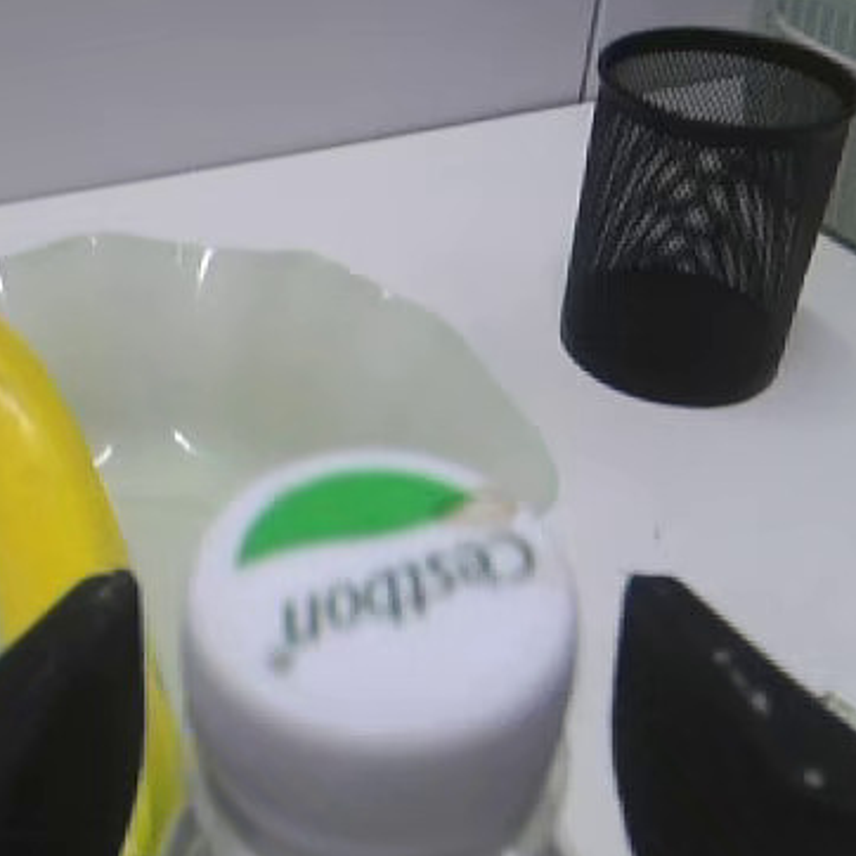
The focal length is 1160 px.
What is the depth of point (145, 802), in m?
0.207
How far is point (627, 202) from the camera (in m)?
0.362
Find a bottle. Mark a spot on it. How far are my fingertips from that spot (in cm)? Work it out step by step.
Where the fingertips would meet: at (376, 688), depth ≈ 12.0 cm
Bottle: at (379, 634), depth ≈ 8.8 cm
Ahead = object depth - fingertip depth = 8.8 - 12.0 = -3.2 cm
Right of the fingertips ≈ -0.1 cm
Down from the fingertips ≈ -1.3 cm
Straight-line distance = sqrt(ahead^2 + right^2 + down^2) = sqrt((-3.2)^2 + (-0.1)^2 + (-1.3)^2) = 3.5 cm
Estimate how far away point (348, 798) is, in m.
0.083
